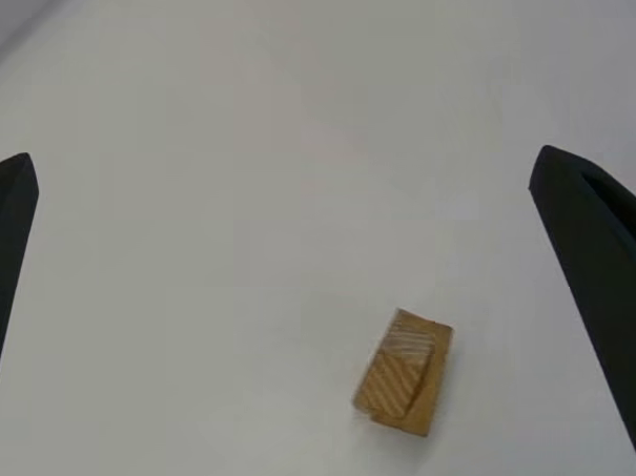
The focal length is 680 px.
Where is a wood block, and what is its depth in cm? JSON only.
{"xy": [404, 376], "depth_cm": 36.3}
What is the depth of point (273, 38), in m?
0.528
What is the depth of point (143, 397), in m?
0.425
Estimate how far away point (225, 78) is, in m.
0.521
